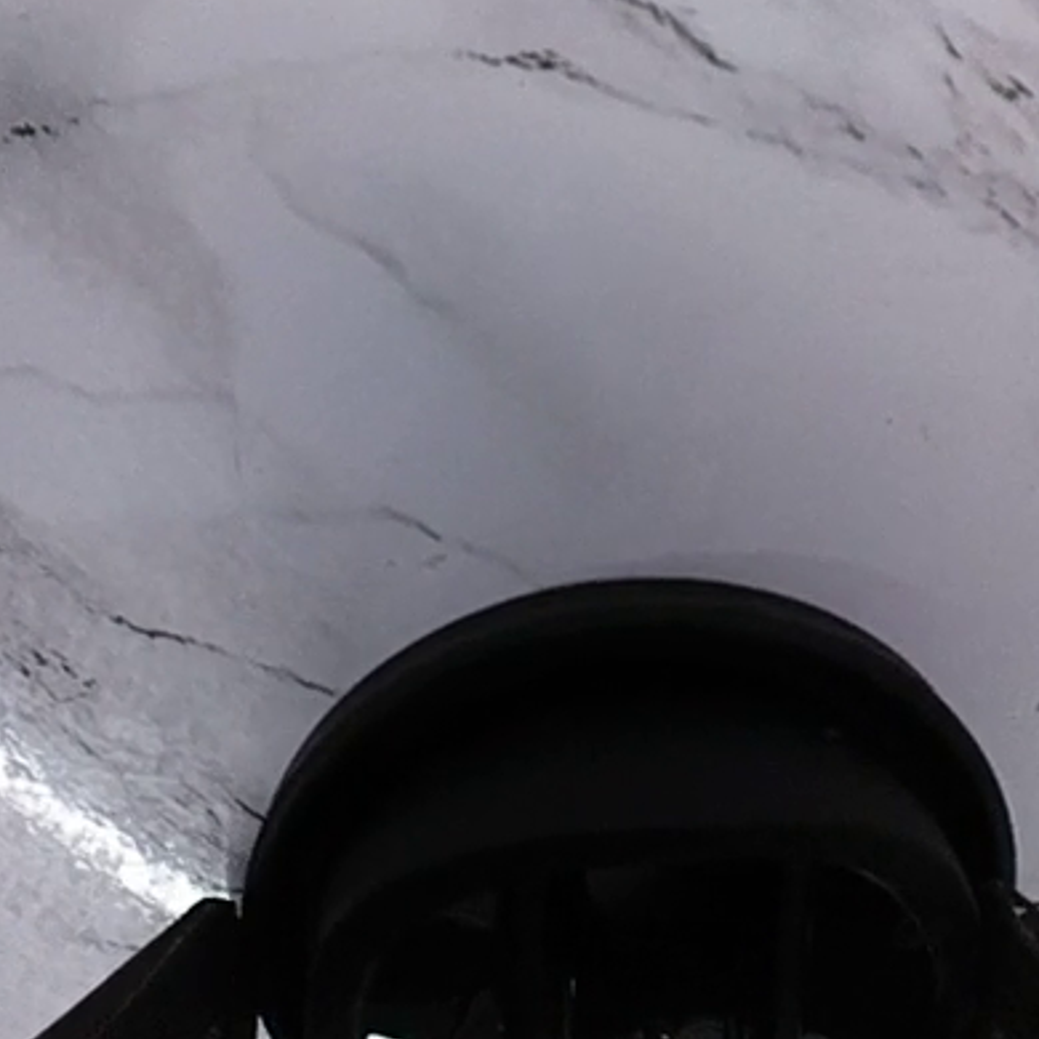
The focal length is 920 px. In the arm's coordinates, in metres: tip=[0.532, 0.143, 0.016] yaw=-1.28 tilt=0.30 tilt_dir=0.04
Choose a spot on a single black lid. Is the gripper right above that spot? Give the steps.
Single black lid: pixel (624, 760)
Spot straight below the gripper: (606, 954)
Gap right in the picture ~ 0.001 m
Gap up in the picture ~ 0.029 m
Picture right, in the arm's axes = (cos(yaw), sin(yaw)) = (cos(-1.28), sin(-1.28)) = (0.287, -0.958)
Picture up, in the arm's axes = (-sin(yaw), cos(yaw)) = (0.958, 0.287)
Move = gap right * picture right + gap up * picture up = 0.001 * (0.287, -0.958) + 0.029 * (0.958, 0.287) = (0.028, 0.007) m
New position = tip + move = (0.532, 0.143) + (0.028, 0.007) = (0.560, 0.150) m
Distance to move = sqrt(0.028**2 + 0.007**2) = 0.029 m
Lined up (within 0.02 m)? 0.029 >= 0.02, so no
